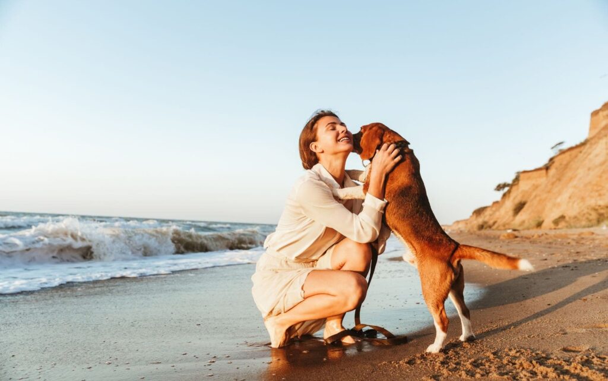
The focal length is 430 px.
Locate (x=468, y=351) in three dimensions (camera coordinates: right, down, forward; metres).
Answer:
(1.02, 1.00, 2.71)

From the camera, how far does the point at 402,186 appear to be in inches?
120

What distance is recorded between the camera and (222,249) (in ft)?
55.1

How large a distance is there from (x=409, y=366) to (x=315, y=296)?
0.84 m

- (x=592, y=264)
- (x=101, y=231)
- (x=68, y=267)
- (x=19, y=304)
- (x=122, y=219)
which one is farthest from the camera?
(x=122, y=219)

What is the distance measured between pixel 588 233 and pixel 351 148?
11.1 metres

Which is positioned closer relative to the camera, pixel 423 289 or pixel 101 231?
pixel 423 289

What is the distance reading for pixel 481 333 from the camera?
3201mm

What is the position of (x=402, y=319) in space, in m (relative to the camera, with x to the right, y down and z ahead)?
(0.92, 1.20, 4.05)

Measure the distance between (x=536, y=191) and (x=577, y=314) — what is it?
22740 mm

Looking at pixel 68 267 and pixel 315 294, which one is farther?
pixel 68 267

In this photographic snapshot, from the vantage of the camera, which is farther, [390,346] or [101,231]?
[101,231]

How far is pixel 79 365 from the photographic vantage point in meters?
2.88

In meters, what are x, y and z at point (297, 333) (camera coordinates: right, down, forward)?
(-0.05, 1.09, 3.32)

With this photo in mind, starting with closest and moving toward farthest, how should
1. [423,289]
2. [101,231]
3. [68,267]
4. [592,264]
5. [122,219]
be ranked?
1. [423,289]
2. [592,264]
3. [68,267]
4. [101,231]
5. [122,219]

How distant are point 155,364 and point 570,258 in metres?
6.79

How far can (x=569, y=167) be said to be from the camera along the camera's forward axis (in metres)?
21.4

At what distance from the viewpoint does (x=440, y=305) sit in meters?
2.74

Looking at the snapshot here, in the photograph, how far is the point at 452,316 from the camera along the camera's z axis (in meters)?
4.05

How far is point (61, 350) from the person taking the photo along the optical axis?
10.7 feet

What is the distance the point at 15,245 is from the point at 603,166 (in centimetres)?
1949

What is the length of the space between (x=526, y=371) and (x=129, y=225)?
22508 millimetres

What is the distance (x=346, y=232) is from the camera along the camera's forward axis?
3.01 m
